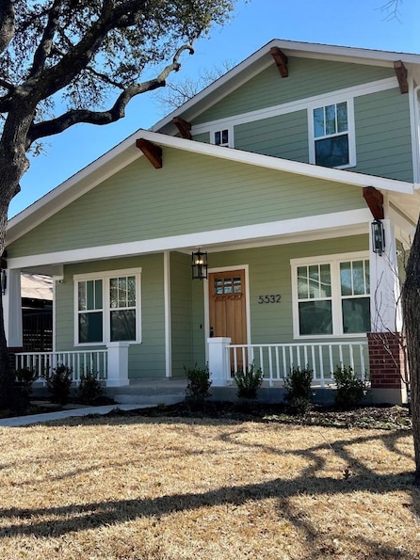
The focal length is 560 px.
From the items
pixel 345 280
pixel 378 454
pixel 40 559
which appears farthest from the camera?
pixel 345 280

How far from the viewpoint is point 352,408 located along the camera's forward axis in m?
8.32

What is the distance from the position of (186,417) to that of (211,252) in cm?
511

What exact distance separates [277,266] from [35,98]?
573 cm

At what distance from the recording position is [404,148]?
35.2 feet

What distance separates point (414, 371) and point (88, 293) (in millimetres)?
9934

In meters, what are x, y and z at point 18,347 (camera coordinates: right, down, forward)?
(-4.14, 1.47, 12.15)

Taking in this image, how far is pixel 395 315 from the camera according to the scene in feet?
28.1

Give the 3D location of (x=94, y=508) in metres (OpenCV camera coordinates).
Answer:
(-0.82, 1.62, 3.93)

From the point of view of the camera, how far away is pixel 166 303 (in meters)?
12.1

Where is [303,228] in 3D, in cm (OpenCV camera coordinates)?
(157, -87, 933)

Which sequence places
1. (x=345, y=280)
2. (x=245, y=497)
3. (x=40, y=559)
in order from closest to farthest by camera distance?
(x=40, y=559)
(x=245, y=497)
(x=345, y=280)

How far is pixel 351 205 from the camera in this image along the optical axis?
353 inches

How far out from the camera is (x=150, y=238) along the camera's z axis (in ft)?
36.2

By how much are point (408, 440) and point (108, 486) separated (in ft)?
11.7

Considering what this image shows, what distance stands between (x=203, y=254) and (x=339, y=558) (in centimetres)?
925

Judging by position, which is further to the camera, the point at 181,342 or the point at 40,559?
the point at 181,342

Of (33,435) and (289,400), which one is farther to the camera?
(289,400)

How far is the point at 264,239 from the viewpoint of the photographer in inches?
435

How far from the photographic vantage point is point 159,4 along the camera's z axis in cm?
1362

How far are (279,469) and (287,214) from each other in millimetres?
5388

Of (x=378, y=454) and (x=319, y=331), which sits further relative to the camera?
(x=319, y=331)

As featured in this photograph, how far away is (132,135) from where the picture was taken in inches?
433
